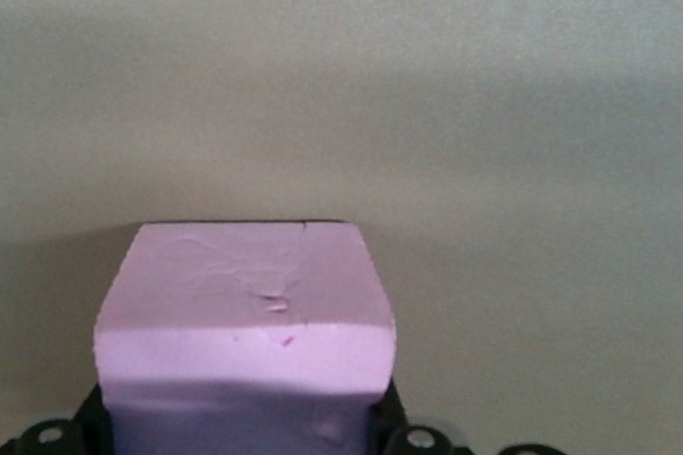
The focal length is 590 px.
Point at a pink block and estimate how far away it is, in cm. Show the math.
Pixel: (245, 335)
Edge pixels: (100, 378), (389, 378)
Apparent size = 389 − 100 = 289 px
Actual size ≈ 6.1 cm
Depth = focal length × actual size ÷ apparent size = 590 × 6.1 ÷ 289 = 12.5 cm
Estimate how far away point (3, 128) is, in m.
0.162
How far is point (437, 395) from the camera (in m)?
0.201
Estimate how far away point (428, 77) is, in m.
0.168
